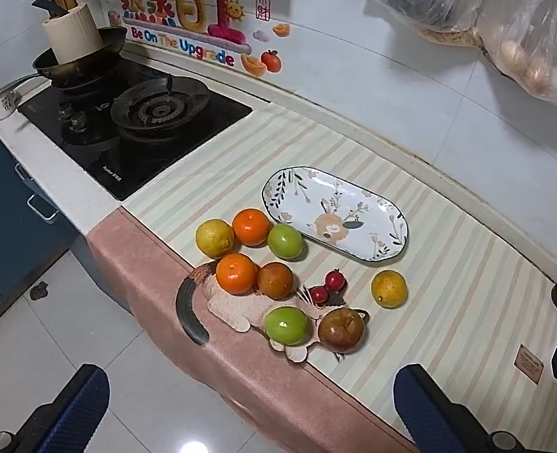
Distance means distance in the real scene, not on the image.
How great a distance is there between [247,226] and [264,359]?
0.701 ft

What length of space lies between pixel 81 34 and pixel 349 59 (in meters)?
0.743

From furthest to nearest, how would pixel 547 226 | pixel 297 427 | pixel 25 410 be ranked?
pixel 25 410, pixel 547 226, pixel 297 427

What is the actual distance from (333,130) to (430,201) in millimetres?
280

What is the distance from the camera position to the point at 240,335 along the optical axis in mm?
499

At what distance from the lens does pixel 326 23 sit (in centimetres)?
63.0

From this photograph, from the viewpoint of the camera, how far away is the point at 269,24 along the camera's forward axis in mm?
714

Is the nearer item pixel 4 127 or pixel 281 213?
pixel 281 213

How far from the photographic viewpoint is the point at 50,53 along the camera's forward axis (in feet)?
2.776

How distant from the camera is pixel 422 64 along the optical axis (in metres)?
0.564

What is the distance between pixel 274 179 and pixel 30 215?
1.086 meters

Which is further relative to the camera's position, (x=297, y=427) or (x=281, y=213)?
(x=281, y=213)

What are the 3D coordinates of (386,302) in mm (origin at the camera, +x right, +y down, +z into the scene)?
(169, 115, 515)

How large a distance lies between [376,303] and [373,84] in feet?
1.438

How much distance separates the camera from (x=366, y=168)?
73.4 cm

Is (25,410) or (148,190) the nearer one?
(148,190)

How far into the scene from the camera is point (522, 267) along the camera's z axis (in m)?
0.612

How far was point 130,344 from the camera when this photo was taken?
1208 millimetres

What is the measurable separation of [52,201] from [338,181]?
605mm

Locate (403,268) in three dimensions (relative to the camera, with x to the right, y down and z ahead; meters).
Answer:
(0.221, 0.070, 0.588)

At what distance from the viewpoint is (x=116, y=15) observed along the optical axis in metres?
0.999

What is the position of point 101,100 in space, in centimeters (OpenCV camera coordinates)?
(-49.3, -37.4, 86.4)

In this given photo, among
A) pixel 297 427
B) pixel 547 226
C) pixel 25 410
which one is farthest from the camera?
pixel 25 410
